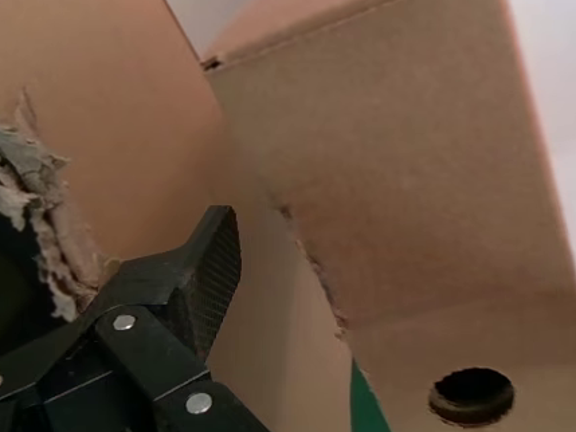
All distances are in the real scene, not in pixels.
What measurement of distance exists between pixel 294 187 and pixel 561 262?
56 millimetres

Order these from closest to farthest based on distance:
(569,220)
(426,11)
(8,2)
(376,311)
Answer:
(426,11), (376,311), (8,2), (569,220)

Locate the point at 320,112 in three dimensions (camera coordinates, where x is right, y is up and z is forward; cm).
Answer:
(0.6, 1.8, 10.2)

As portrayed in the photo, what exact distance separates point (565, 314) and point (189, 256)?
84 mm

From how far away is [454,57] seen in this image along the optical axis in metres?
0.09

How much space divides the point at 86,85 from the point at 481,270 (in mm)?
158

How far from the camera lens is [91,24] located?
0.23 meters

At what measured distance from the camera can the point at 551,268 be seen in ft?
0.37

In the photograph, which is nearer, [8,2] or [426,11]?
[426,11]

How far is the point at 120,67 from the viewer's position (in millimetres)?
244

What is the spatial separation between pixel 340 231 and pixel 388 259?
12mm

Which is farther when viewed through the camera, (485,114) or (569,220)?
(569,220)

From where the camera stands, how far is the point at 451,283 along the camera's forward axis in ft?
0.39

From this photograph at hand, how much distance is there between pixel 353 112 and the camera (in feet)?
0.33

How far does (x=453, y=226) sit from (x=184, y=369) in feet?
0.18

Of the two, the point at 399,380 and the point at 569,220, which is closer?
the point at 399,380

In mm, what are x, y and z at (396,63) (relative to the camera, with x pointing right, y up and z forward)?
(18, 26, 96)

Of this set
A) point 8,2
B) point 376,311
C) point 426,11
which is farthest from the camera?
point 8,2

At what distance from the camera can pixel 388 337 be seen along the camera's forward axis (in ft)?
0.42

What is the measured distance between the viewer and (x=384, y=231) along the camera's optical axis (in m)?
0.11

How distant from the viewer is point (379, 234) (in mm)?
114

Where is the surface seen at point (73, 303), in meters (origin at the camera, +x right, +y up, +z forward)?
(-0.058, -0.024, 0.174)

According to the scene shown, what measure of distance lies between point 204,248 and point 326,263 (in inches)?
1.37
